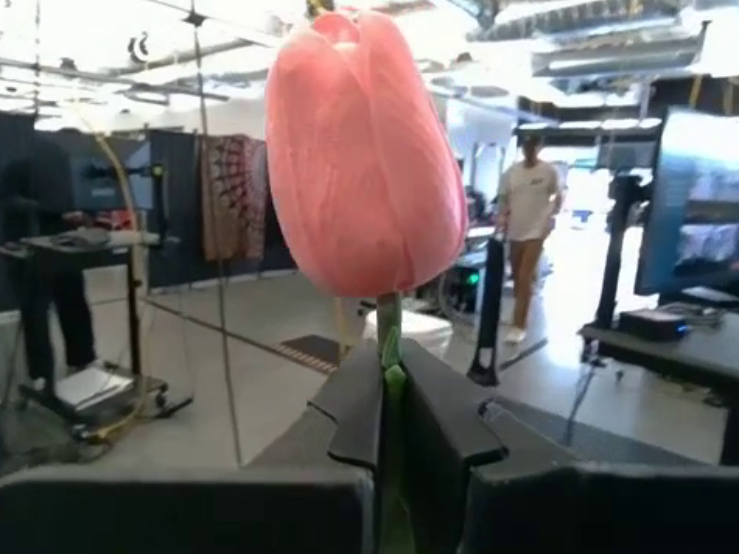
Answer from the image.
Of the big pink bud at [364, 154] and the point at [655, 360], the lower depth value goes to the big pink bud at [364, 154].
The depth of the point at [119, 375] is 8.9 ft.
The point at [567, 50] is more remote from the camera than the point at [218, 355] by 4.1 ft.
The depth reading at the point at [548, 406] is 10.1 ft.
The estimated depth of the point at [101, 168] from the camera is 7.7 ft.
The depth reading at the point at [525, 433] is 0.2 ft.
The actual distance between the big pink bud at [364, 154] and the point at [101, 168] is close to 8.7 ft.
